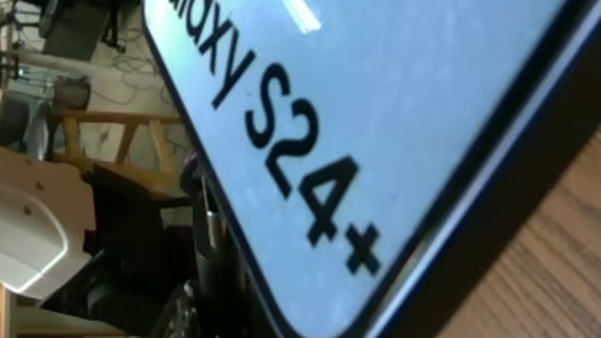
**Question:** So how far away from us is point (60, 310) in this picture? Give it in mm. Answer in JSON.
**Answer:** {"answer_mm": 324}

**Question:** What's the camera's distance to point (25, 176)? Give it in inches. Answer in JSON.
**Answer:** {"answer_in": 11.5}

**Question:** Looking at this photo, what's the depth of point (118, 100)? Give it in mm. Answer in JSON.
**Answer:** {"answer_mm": 2558}

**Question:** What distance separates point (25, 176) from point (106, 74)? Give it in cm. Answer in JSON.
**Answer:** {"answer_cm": 247.3}

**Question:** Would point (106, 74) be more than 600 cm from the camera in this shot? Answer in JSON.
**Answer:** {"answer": false}

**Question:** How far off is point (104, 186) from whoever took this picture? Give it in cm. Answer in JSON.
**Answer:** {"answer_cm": 33.7}

